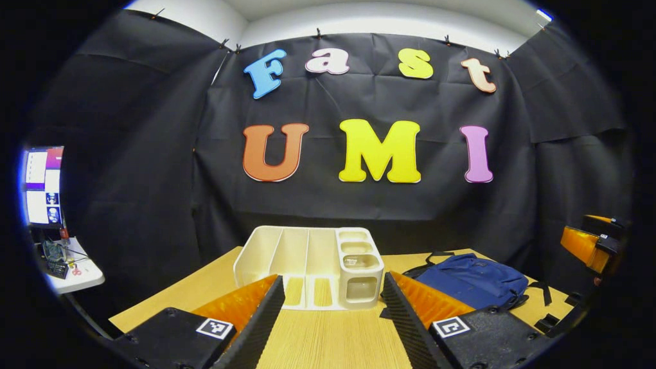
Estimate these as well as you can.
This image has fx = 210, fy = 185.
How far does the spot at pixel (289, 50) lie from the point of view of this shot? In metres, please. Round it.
approx. 0.89 metres
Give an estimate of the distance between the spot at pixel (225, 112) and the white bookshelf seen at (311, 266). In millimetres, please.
approx. 864 millimetres
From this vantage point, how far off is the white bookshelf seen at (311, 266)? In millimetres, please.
approx. 572 millimetres
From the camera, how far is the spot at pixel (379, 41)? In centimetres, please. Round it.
approx. 82 centimetres
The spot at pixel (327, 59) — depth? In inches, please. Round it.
approx. 34 inches
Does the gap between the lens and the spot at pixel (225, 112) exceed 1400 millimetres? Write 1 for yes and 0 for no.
0
